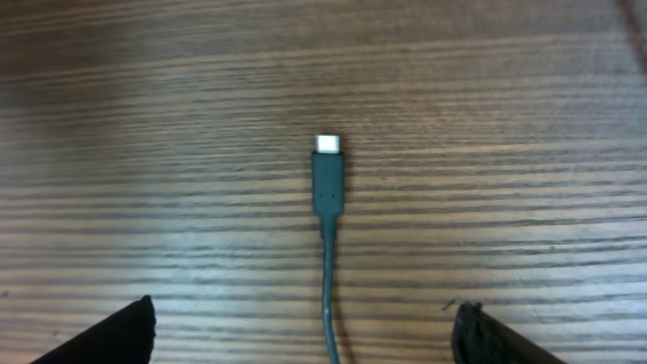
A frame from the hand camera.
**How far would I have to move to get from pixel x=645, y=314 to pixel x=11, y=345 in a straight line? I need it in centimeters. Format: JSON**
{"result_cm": 29}

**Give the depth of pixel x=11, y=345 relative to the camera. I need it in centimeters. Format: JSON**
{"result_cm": 19}

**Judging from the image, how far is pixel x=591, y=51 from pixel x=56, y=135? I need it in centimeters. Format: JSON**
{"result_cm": 20}

